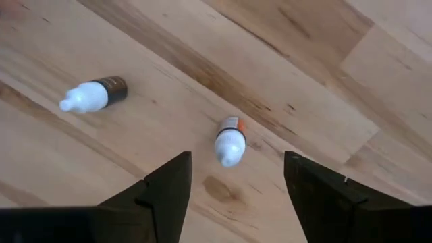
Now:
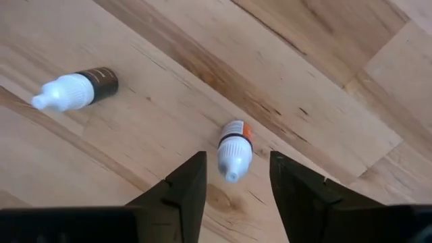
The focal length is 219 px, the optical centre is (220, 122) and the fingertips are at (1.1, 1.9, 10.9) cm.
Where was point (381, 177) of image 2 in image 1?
[364, 164]
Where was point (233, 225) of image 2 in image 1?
[234, 214]
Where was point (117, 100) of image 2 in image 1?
[126, 104]
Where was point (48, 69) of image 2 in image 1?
[66, 79]
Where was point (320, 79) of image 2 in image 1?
[303, 78]
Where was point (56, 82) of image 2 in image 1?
[78, 88]
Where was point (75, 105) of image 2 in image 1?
[93, 108]
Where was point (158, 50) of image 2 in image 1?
[162, 59]
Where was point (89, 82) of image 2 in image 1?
[104, 88]
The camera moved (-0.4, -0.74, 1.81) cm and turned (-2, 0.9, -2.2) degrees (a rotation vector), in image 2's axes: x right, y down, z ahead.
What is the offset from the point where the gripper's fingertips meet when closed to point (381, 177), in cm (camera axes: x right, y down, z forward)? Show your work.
Match in image 1: (364, 164)
Lens distortion: small
Corrected for the turn = (364, 164) rotated by (2, -0.9, 2.2) degrees = (357, 161)
Disparity in x = 357 - 381 = -24 px
Pixels from centre = 357 - 220 = 137 px
Depth = (focal length * move right - pixels from centre * move ahead) / disparity = (219 * (-0.4) - 137 * 1.81) / (-24) = (-87.6 - 247.97) / (-24) = -335.57 / (-24) = 14.0 cm
Right of the camera = (x - centre x) * depth / focal length = (381 - 220) * 14.0 / 219 = 10.3 cm
Down from the camera = (y - centre y) * depth / focal length = (177 - 122) * 14.0 / 219 = 3.5 cm
From the fingertips = (right, down, depth) - fingertips = (10.3, 3.5, 14.0) - (1.1, 1.9, 10.9) = (9.2, 1.6, 3.1) cm
Between the fingers? no
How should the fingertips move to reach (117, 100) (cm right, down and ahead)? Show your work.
Match in image 1: (126, 104)
Lens distortion: small
Corrected for the turn = (126, 104) rotated by (2, -0.9, 2.2) degrees = (122, 92)
Disparity in y = 92 - 100 = -8 px, too small to triangulate
Depth by eye: about 14.4 cm
Right of the camera = (x - centre x) * depth / focal length = (117 - 220) * 14.4 / 219 = -6.8 cm
Down from the camera = (y - centre y) * depth / focal length = (100 - 122) * 14.4 / 219 = -1.4 cm
From the fingertips = (right, down, depth) - fingertips = (-6.8, -1.4, 14.4) - (1.1, 1.9, 10.9) = (-7.9, -3.3, 3.5) cm
Between the fingers? no
